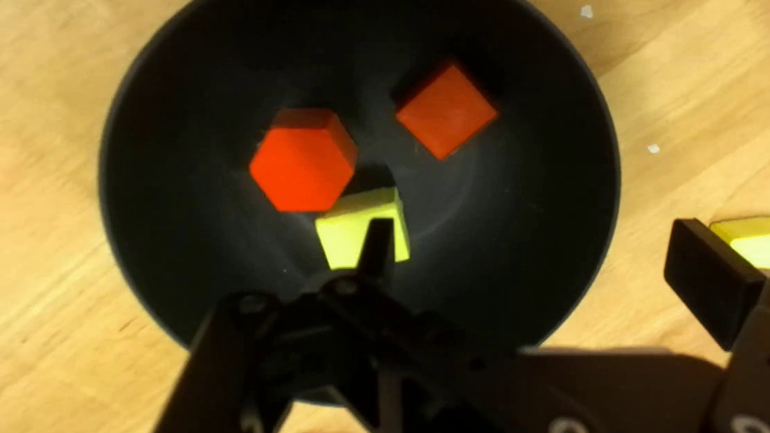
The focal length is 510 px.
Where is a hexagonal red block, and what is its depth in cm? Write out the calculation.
Pixel: (306, 154)
Opposite edges: (278, 209), (333, 112)
Apparent span = sqrt((333 - 278)^2 + (209 - 112)^2) = 112 px
Real span ≈ 4.4 cm
Depth = focal length * real span / apparent span = 510 * 4.4 / 112 = 20.0 cm
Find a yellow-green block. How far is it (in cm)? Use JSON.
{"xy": [343, 225], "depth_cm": 20.8}
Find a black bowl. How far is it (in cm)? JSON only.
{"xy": [318, 31], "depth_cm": 19.7}
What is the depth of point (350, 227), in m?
0.209
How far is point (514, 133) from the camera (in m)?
0.223
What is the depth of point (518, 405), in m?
0.072
